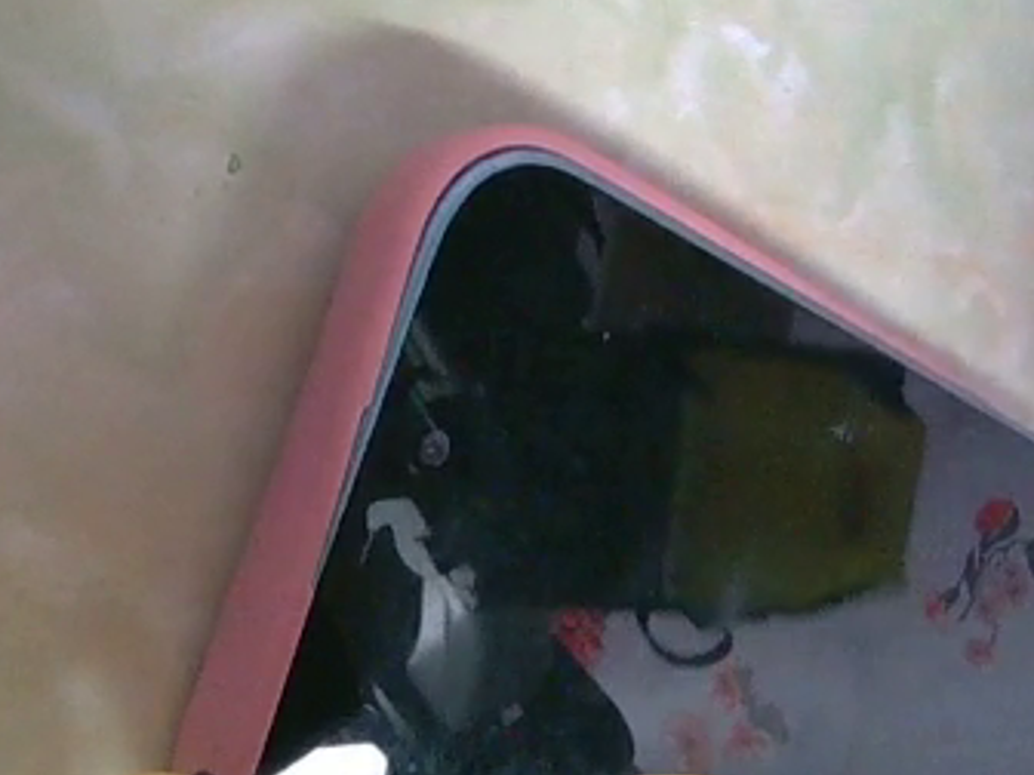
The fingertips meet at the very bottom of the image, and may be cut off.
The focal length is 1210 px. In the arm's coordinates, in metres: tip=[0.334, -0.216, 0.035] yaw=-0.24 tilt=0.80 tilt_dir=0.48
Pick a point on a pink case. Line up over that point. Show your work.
Pink case: at (226, 721)
Where the gripper would land: (341, 726)
Offset right in the image ≈ -0.009 m
Offset up in the image ≈ 0.002 m
Image right, in the arm's axes = (cos(yaw), sin(yaw)) = (cos(-0.24), sin(-0.24)) = (0.971, -0.238)
Image up, in the arm's axes = (-sin(yaw), cos(yaw)) = (0.238, 0.971)
Move = offset right × image right + offset up × image up = -0.009 × (0.971, -0.238) + 0.002 × (0.238, 0.971) = (-0.008, 0.004) m
Goal = tip + move = (0.334, -0.216) + (-0.008, 0.004) = (0.326, -0.212) m
Distance to move = √((-0.008)² + 0.004²) = 0.009 m
Lined up to begin with (within 0.02 m)? 0.009 < 0.02, so yes
